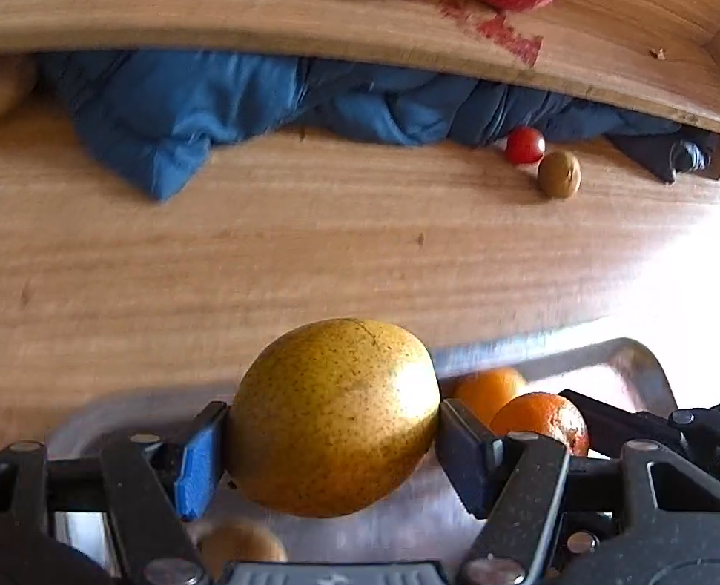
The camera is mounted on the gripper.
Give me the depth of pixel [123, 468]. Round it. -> Approximately 8 cm
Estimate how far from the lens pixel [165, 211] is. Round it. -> Approximately 23 cm
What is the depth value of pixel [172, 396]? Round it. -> Approximately 18 cm
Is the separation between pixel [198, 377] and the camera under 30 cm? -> Yes
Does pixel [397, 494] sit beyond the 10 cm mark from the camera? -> Yes
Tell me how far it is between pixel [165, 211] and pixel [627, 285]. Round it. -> Approximately 26 cm
